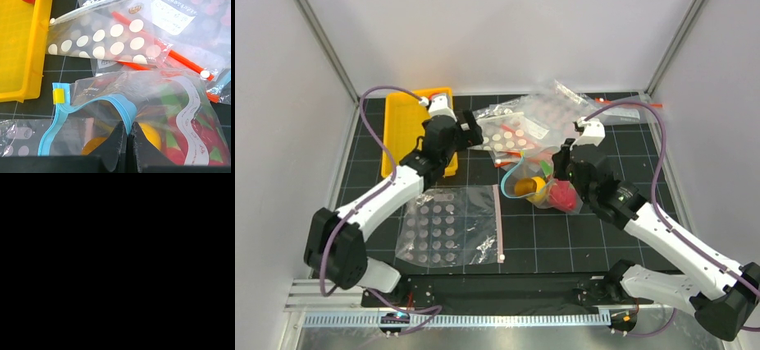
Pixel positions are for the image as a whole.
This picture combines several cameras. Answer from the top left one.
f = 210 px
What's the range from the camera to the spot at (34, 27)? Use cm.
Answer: Somewhere near 48 cm.
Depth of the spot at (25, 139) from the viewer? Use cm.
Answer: Roughly 46 cm.
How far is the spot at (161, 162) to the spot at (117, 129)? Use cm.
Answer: It's about 5 cm.
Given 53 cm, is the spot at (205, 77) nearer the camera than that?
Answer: yes
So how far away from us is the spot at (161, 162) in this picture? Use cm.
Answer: Maybe 8 cm.
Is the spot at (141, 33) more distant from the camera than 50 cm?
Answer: no
